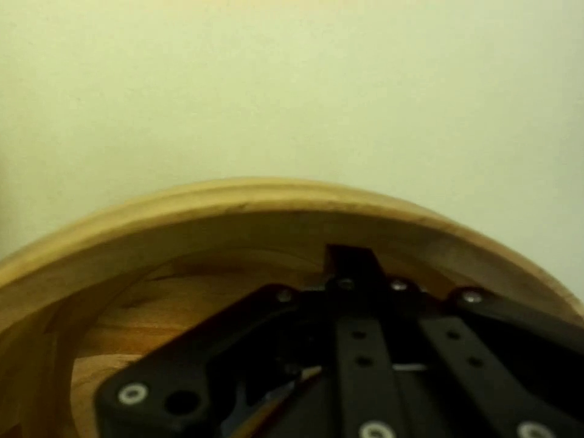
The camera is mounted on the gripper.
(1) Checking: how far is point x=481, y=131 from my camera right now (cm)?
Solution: 28.0 cm.
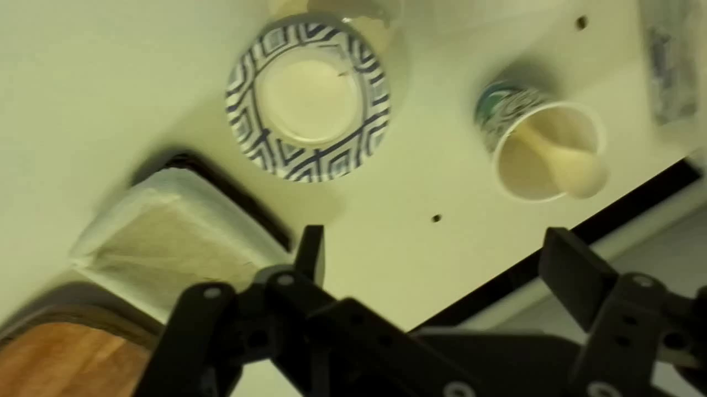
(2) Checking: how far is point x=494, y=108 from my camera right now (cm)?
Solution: 37.3 cm.
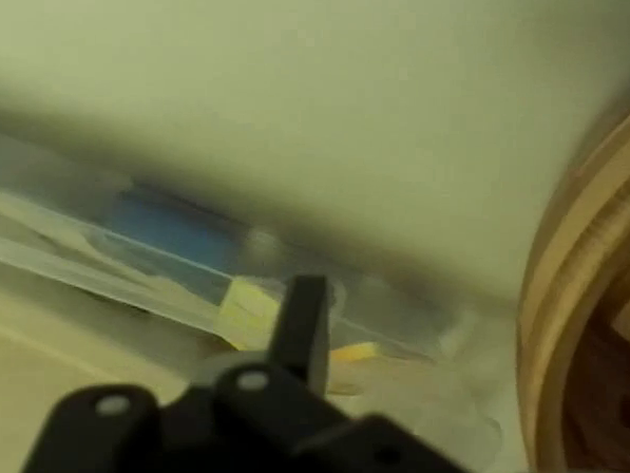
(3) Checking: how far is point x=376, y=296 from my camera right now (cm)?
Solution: 42.4 cm.
